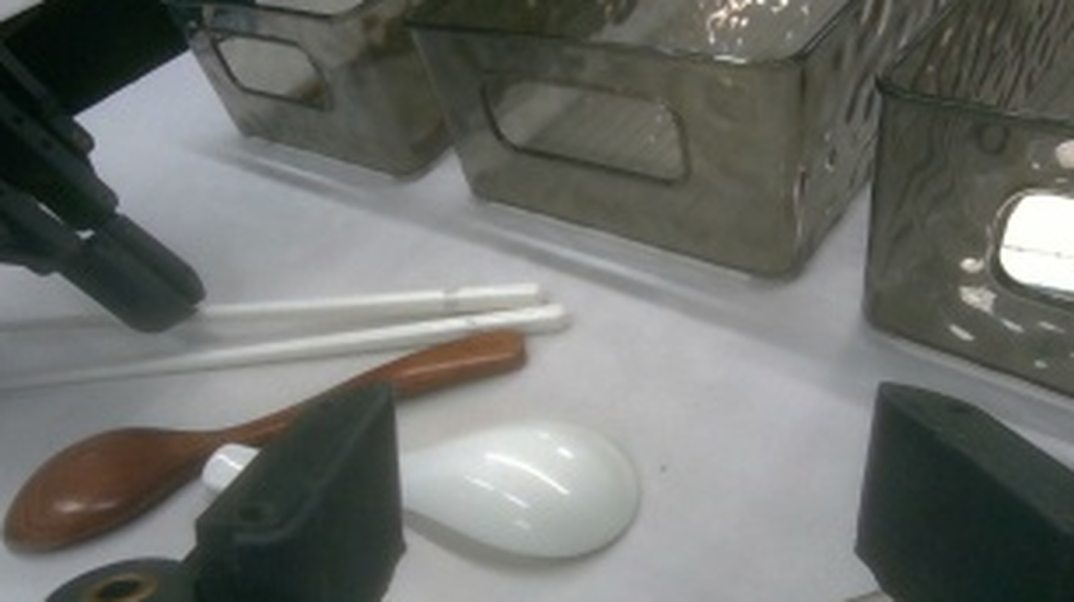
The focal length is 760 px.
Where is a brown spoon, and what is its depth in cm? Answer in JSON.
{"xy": [113, 474], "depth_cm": 24.2}
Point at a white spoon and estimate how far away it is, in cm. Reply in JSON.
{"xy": [530, 488], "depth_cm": 21.2}
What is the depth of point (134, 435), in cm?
25.2
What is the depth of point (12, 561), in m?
0.244
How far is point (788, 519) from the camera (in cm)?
19.4
